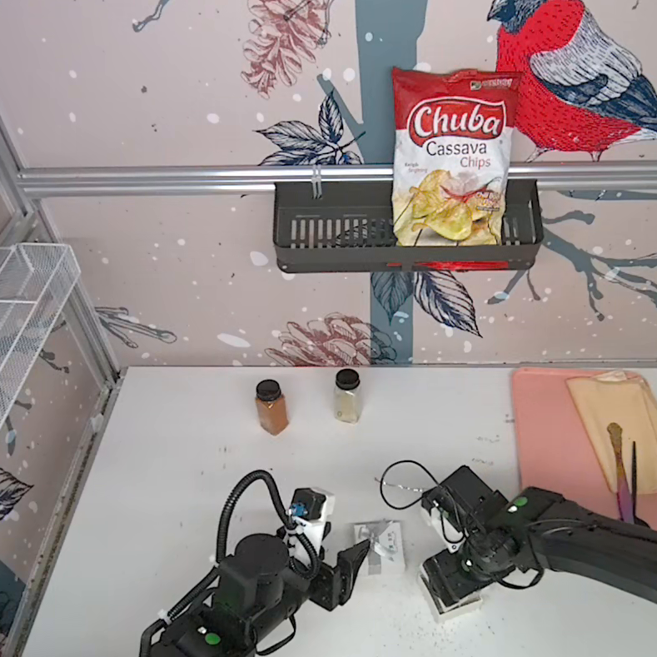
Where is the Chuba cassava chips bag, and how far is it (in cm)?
(453, 131), 84.3 cm
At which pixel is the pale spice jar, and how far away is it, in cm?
(347, 394), 108.3 cm
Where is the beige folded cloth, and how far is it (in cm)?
(609, 397), 116.3 cm
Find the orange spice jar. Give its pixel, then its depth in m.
(271, 407), 1.072 m
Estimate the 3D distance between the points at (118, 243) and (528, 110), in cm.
71.1
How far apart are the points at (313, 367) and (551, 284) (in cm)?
49.6
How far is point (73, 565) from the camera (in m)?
0.983
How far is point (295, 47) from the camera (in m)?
0.837
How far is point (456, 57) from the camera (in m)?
0.851
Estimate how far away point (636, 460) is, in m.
1.065
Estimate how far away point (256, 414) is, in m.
1.111
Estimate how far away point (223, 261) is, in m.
1.081
